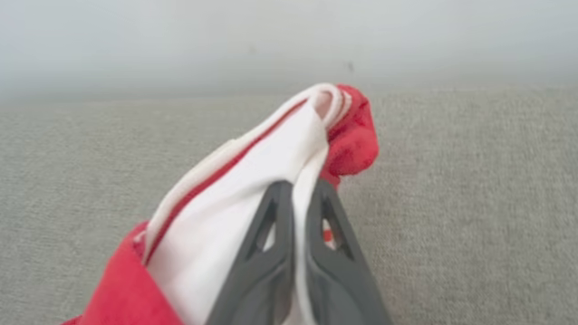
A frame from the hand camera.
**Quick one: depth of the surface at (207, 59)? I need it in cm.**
39.5 cm

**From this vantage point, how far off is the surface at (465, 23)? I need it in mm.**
310 mm

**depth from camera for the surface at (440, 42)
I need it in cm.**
32.5 cm

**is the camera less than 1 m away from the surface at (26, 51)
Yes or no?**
Yes

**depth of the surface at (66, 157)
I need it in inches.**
11.8 in

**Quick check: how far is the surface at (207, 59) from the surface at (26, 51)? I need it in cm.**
19.2 cm

